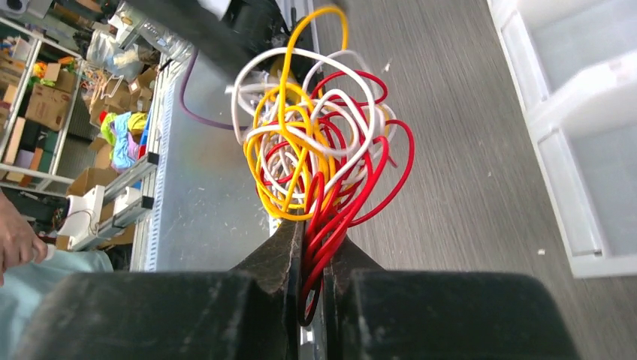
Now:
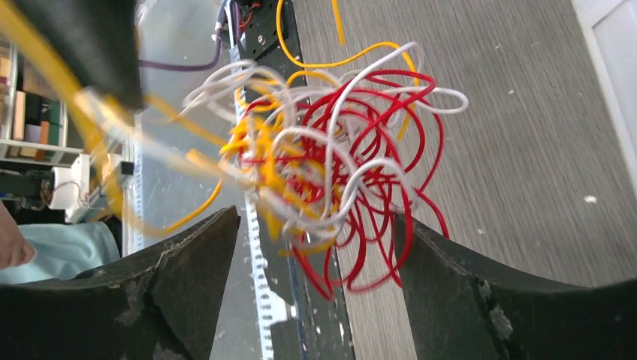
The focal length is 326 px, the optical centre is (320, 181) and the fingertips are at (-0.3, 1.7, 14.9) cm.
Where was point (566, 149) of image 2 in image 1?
[524, 216]
